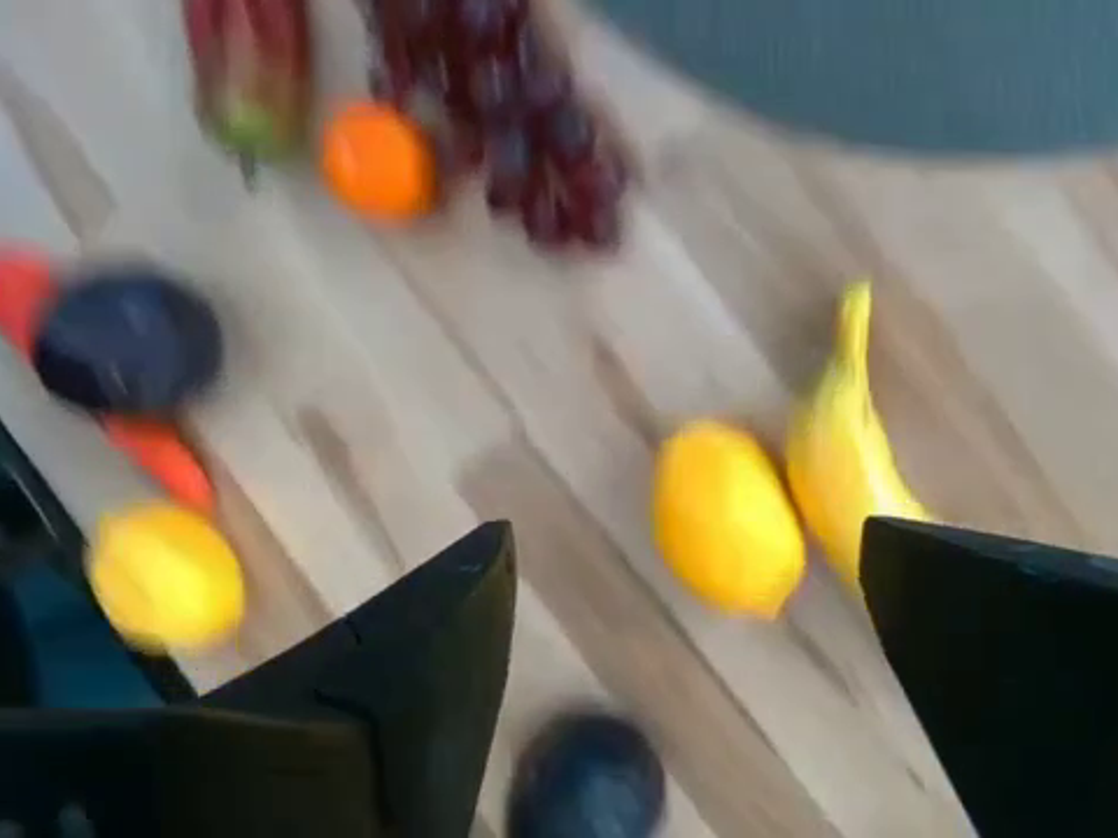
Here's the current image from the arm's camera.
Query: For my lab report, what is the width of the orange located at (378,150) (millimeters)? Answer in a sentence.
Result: The physical width of the orange located at (378,150) comes out to 40 mm.
